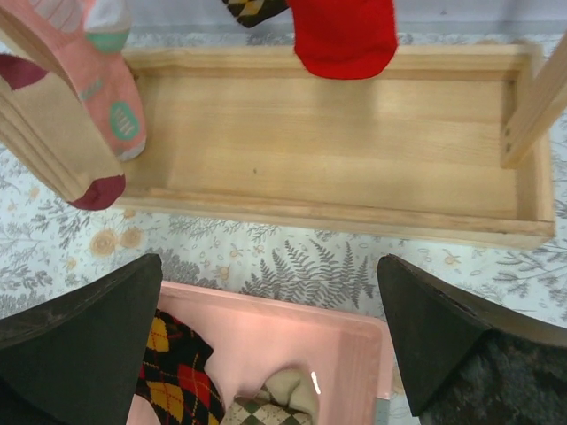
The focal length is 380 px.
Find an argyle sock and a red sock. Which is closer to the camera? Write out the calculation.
Argyle sock: pixel (174, 384), depth: about 39.4 cm
Red sock: pixel (346, 40), depth: about 29.0 cm
Depths: 29.0 < 39.4
Closer: red sock
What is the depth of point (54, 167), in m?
0.338
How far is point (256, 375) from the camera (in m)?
0.419
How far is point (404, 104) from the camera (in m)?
0.498
